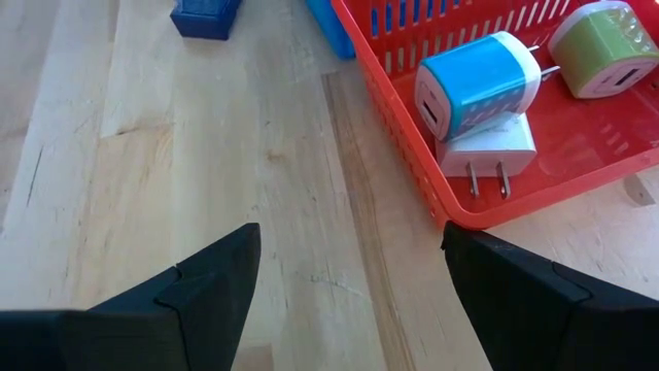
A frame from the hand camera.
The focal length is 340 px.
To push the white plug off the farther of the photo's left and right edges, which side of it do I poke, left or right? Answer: right
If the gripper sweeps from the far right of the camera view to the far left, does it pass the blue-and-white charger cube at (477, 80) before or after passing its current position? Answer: before
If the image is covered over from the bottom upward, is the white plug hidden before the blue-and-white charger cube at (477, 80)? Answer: yes
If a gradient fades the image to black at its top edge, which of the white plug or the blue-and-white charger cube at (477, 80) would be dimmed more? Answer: the blue-and-white charger cube
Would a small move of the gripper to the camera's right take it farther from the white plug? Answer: no
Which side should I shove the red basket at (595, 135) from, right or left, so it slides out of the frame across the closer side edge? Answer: left
